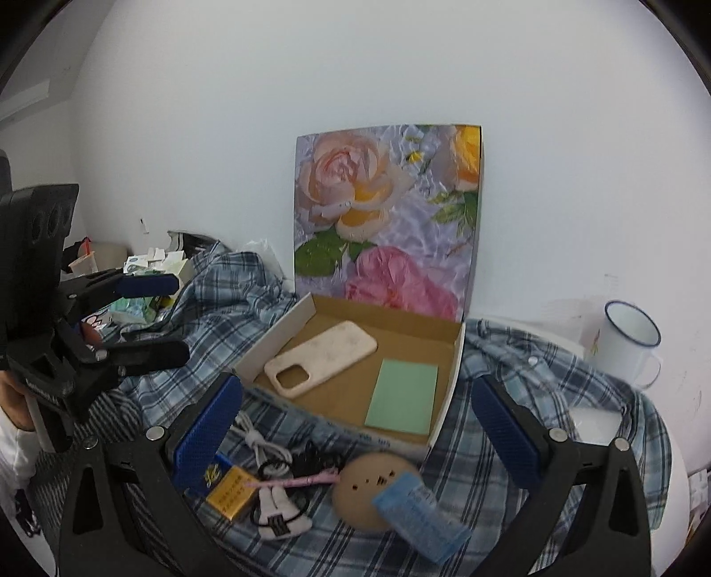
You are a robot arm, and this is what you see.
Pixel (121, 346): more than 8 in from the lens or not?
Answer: No
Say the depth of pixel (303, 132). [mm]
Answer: Maybe 398 mm.
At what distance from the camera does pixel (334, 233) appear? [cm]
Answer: 41.3 cm or so.
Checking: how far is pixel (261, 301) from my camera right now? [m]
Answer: Its depth is about 0.436 m.
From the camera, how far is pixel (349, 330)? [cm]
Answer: 38.1 cm.
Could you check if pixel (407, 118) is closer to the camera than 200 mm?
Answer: No
